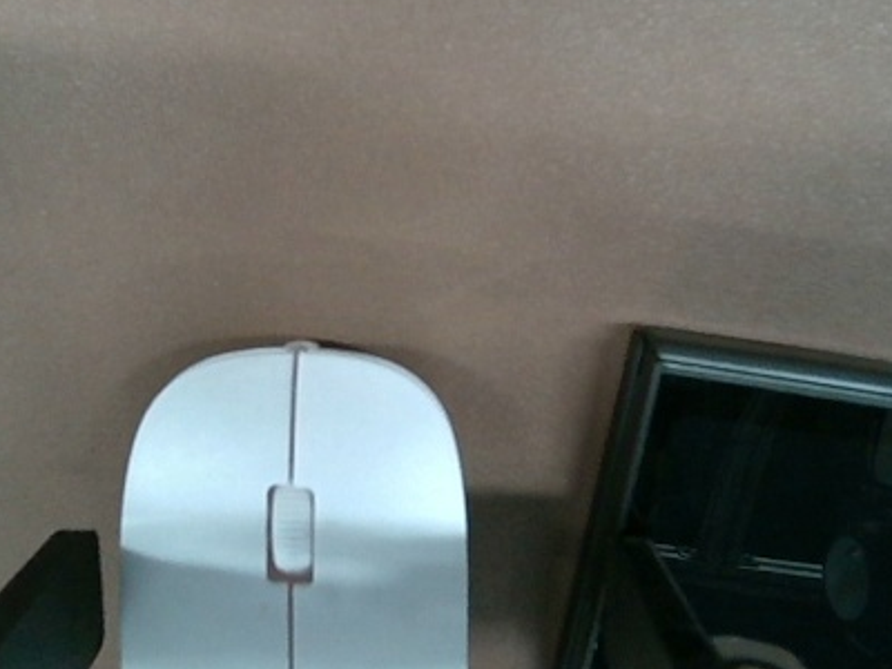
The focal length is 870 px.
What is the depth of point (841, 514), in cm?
14.2
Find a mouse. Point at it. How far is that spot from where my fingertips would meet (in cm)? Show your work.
Where the fingertips would meet: pixel (354, 586), depth ≈ 16.4 cm
Mouse: pixel (295, 607), depth ≈ 13.4 cm
Forward = object depth - fingertip depth = 13.4 - 16.4 = -3.0 cm
Right of the fingertips ≈ -0.7 cm
Down from the fingertips ≈ -0.8 cm
Distance = sqrt(forward^2 + right^2 + down^2) = sqrt((-3.0)^2 + (-0.7)^2 + (-0.8)^2) = 3.2 cm
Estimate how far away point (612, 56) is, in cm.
13.9
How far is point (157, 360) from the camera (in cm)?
15.0
